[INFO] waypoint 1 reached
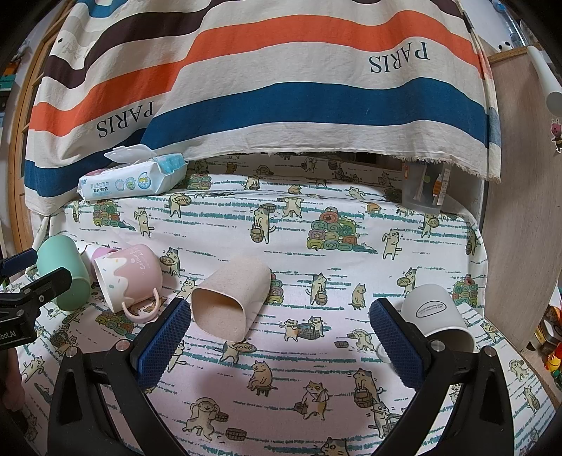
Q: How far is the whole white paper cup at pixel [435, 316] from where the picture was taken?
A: 165 millimeters
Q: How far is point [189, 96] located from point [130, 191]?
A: 187 millimeters
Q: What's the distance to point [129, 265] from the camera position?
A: 235 millimeters
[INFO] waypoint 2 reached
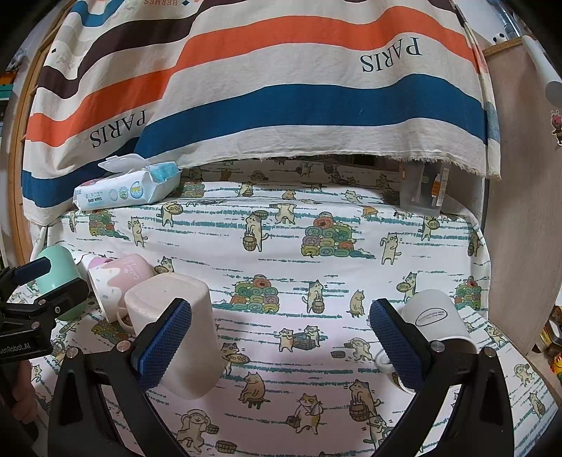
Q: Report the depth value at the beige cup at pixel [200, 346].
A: 151 millimeters
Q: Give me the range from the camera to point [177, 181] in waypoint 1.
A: 351 millimeters
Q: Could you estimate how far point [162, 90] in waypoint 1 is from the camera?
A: 308 millimeters
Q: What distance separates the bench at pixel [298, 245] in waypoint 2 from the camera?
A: 293 millimeters
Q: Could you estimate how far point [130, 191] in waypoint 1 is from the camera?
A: 279 millimeters
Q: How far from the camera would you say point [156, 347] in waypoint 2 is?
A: 68 millimeters
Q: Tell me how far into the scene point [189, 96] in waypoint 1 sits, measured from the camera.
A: 287 millimeters
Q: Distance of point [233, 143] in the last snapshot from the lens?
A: 315 millimeters
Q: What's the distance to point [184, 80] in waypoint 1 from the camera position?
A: 268 millimeters
